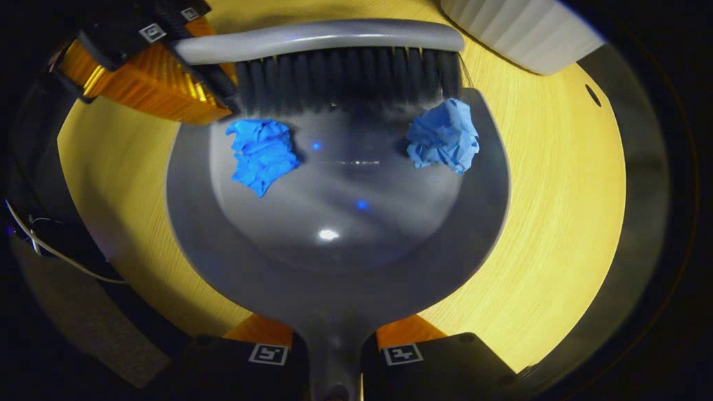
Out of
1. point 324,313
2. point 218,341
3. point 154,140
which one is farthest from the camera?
point 154,140

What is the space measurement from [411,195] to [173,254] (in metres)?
0.209

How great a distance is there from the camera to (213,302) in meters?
0.144

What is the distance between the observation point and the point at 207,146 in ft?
0.437

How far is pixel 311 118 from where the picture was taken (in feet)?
0.460

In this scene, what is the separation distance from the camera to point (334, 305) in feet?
0.368

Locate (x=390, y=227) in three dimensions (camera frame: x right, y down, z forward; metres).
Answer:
(0.023, 0.020, 0.148)

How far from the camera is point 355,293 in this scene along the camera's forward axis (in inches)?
4.85

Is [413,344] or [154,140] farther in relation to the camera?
[154,140]

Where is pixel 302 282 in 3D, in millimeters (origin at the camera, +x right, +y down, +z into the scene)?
(-33, 60, 131)

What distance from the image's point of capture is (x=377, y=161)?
14.7 cm

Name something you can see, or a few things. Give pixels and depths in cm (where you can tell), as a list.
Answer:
- grey dustpan [337, 244]: 14.6 cm
- thin cable [53, 251]
- white ribbed garbage bin [510, 15]
- yellow wooden table [552, 202]

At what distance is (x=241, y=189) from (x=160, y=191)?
0.318 ft

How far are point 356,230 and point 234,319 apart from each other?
0.461 feet

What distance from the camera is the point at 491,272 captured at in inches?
6.06

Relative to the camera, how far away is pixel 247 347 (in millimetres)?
60

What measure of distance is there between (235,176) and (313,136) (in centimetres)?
6.4

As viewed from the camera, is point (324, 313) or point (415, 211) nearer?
point (324, 313)
